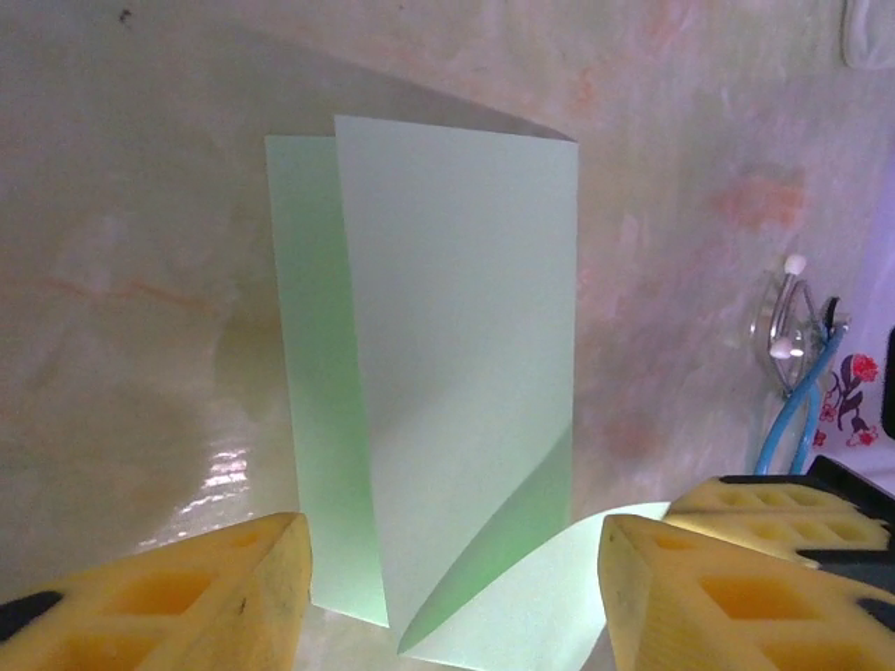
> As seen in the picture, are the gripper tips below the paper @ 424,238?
Yes.
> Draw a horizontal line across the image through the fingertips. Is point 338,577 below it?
Yes.
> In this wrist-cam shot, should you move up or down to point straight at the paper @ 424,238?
That's a move up.
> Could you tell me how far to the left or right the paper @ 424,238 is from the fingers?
Roughly 0.007 metres left.
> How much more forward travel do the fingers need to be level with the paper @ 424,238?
0.048 metres ahead.
